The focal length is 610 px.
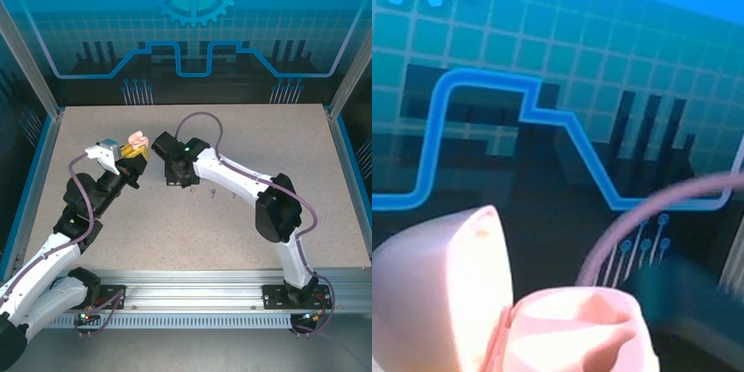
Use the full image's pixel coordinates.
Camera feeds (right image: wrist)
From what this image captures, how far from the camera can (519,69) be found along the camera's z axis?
0.64m

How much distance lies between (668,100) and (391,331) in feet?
2.36

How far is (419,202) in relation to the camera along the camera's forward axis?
633mm

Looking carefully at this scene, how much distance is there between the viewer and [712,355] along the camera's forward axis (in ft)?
0.42

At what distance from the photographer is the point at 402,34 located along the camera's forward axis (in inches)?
21.97

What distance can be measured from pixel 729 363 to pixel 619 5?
1.936 feet

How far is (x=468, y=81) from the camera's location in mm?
610

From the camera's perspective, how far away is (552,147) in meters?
0.70

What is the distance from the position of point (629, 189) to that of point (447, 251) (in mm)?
725

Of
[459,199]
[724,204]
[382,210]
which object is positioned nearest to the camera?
[382,210]

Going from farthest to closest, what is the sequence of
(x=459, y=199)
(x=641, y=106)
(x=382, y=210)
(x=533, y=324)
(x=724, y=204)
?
1. (x=724, y=204)
2. (x=641, y=106)
3. (x=459, y=199)
4. (x=382, y=210)
5. (x=533, y=324)

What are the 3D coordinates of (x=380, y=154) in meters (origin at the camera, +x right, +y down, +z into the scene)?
(-0.172, -0.031, 0.591)

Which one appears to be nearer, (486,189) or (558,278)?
(486,189)

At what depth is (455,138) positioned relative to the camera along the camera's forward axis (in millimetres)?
626

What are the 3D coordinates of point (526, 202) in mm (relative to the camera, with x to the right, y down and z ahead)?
(-37, 19, 707)

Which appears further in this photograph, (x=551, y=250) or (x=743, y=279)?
(x=743, y=279)

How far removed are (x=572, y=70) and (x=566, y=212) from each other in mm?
179

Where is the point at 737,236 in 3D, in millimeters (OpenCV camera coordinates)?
(283, 80, 947)

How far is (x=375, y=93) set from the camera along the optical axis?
1.857 ft

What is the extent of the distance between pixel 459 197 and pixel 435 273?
1.951 ft

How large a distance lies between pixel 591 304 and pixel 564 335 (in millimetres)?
16

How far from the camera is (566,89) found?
2.217 feet

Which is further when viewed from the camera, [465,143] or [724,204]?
[724,204]
